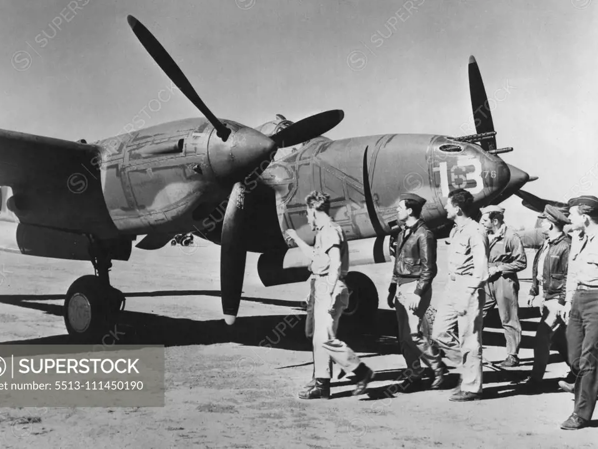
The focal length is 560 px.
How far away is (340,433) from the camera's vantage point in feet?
14.9

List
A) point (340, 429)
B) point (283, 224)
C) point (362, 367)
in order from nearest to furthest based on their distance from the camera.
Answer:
point (340, 429) < point (362, 367) < point (283, 224)

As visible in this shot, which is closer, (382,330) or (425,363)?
(425,363)

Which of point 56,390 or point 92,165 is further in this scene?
point 92,165

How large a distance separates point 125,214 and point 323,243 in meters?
3.71

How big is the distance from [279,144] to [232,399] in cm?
422

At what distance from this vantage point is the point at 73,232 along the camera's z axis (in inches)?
346

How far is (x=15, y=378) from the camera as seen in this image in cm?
619

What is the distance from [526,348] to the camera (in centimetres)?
880

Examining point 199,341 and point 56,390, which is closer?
point 56,390

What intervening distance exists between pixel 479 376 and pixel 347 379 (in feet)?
5.25

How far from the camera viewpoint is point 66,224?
869 cm

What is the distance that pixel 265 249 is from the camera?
33.4 ft

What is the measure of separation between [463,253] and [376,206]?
309 cm

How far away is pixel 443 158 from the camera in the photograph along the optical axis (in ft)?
26.9

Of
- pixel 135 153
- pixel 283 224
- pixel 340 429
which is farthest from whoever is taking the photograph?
pixel 283 224

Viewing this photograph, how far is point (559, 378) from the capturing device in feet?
21.8

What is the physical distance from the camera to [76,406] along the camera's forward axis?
529 cm

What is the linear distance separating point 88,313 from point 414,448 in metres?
5.60

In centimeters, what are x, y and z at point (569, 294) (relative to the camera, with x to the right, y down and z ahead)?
(242, 63, 506)

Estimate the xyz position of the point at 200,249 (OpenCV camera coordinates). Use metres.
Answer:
(-7.28, 1.82, 41.28)

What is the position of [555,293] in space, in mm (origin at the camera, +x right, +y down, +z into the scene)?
(2860, 769, 6287)

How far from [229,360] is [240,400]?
1933 millimetres
